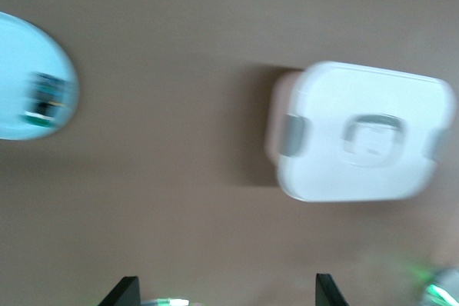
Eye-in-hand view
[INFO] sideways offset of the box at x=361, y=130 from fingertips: right: 205 millimetres
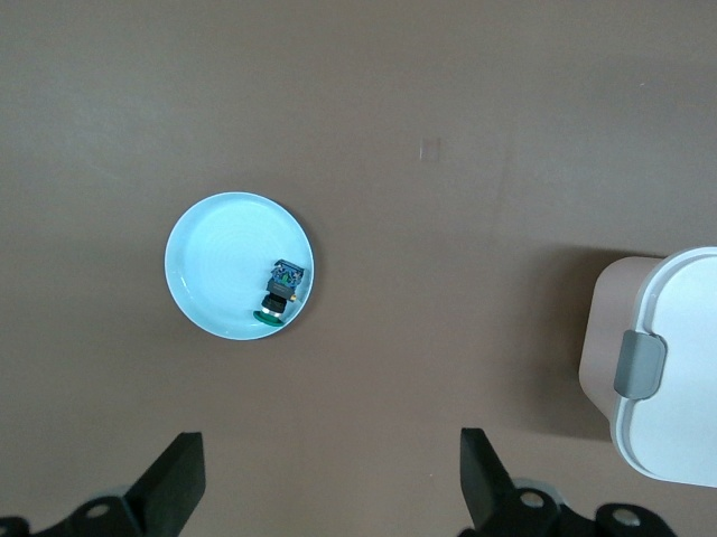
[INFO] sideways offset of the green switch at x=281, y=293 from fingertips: left: 87 millimetres
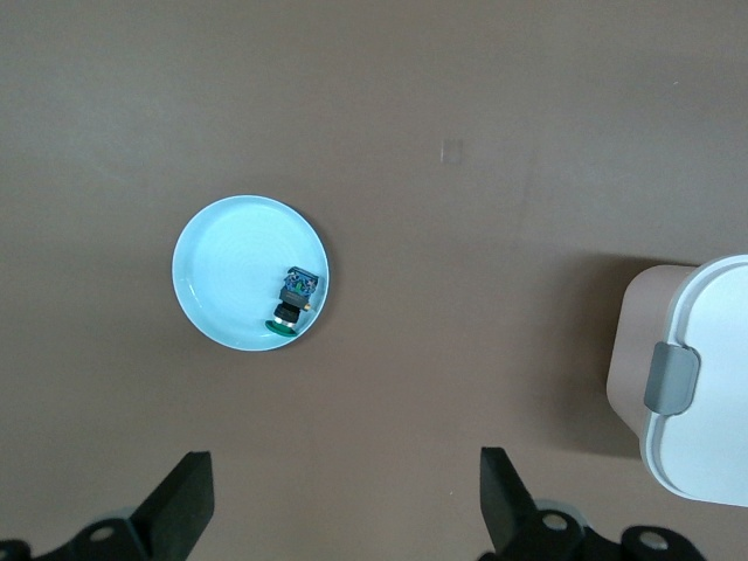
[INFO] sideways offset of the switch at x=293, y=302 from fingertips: left: 87 millimetres
